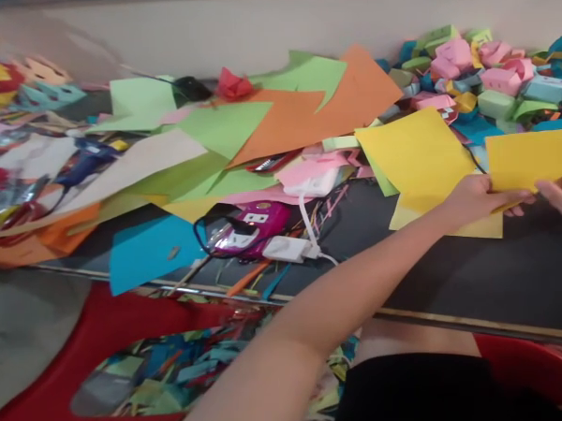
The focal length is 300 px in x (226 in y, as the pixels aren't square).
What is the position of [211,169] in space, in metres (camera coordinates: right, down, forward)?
(-0.107, -0.098, 0.605)

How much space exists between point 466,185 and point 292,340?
269 mm

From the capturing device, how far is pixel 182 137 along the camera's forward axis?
0.708m

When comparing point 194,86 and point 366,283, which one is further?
point 194,86

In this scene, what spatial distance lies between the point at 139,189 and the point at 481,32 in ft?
2.342

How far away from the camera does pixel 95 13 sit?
80.9 cm

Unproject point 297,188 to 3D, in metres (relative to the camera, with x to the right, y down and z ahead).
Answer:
(0.024, -0.042, 0.476)

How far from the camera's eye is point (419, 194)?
400 millimetres

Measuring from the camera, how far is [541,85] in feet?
1.024

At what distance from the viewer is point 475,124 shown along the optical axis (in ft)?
1.378

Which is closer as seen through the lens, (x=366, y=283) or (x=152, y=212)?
(x=366, y=283)

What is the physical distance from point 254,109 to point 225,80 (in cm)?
11.5

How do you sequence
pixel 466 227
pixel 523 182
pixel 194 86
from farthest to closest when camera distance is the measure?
pixel 194 86, pixel 466 227, pixel 523 182

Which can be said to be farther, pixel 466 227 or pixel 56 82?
pixel 56 82

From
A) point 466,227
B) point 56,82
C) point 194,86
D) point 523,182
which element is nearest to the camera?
point 523,182

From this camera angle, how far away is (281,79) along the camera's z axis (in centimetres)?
69.6

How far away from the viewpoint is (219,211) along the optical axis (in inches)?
22.01

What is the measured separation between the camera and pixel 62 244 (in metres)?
0.657

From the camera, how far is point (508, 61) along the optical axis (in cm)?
35.8

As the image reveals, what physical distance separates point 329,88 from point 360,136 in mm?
229

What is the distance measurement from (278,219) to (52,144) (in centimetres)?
67.2

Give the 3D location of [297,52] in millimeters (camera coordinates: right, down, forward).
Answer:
(24, -455, 651)

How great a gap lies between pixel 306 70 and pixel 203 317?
104.9 cm
